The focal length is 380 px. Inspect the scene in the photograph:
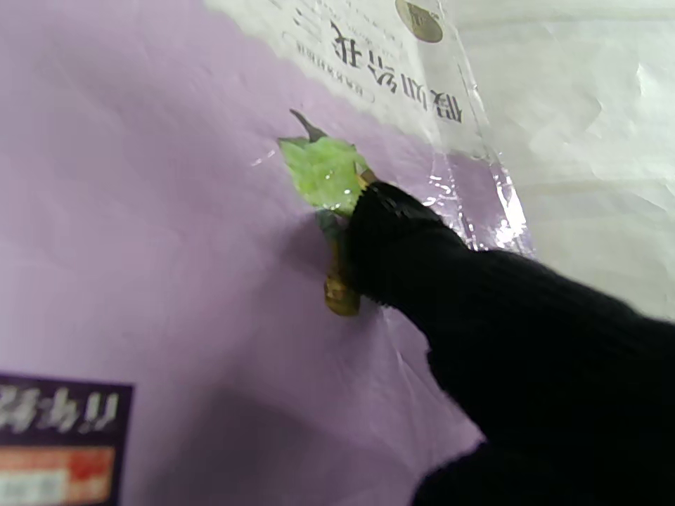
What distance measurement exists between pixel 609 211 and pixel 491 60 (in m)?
0.300

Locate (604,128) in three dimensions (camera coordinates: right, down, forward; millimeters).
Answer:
(407, -191, 587)

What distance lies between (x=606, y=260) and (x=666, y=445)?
0.575 m

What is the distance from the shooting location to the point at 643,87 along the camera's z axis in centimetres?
61.3

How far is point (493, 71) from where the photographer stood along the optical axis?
622 millimetres

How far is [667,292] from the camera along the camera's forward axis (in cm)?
50.5

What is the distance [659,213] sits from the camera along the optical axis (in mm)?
537

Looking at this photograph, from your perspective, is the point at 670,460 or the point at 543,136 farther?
the point at 543,136

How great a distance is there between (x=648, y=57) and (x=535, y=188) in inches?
13.01

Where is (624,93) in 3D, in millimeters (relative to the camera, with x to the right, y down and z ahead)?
(454, -252, 608)

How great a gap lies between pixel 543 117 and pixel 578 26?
20.1 cm

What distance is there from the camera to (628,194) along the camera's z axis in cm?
54.9

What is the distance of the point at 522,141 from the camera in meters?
0.586

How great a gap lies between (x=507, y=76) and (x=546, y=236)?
0.275 m

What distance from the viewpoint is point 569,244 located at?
533mm

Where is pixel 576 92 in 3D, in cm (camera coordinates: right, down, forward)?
(37.9, -25.4, 60.8)

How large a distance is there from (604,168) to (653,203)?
8.0 centimetres

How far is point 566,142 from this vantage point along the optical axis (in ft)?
1.908

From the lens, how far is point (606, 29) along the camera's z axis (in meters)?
0.648

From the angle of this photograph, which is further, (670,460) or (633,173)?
(633,173)
